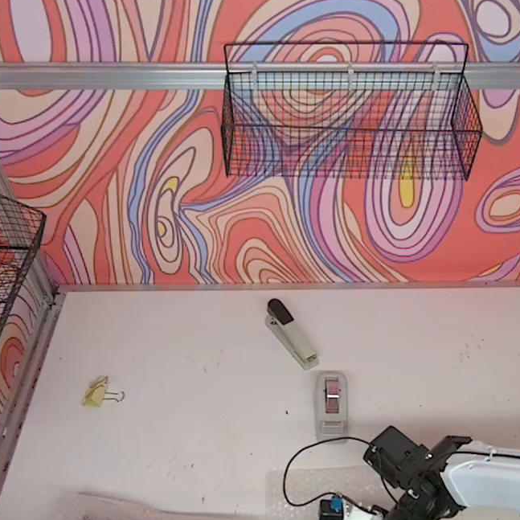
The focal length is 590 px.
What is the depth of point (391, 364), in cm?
110.2
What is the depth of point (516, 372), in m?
1.096
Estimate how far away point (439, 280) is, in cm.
125.7
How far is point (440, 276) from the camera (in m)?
1.253
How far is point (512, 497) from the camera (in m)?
0.594
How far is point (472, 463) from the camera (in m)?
0.641
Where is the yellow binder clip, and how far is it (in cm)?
(97, 392), 104.0 cm
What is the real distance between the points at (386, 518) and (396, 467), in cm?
9.4
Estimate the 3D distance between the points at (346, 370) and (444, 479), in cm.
45.0
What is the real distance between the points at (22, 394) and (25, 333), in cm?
15.3
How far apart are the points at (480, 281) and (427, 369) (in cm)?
28.7
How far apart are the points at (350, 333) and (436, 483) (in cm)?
51.0
